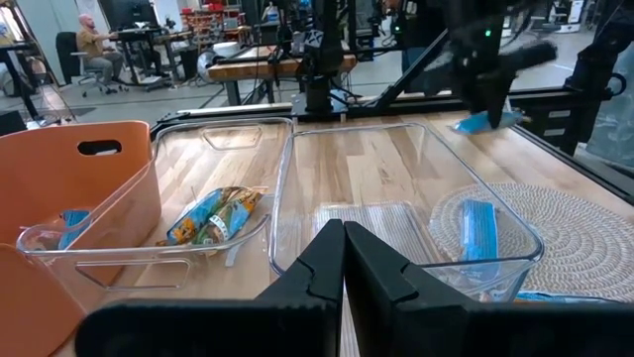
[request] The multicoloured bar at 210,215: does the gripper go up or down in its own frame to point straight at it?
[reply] Down.
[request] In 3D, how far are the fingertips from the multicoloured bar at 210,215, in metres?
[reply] 0.290 metres.
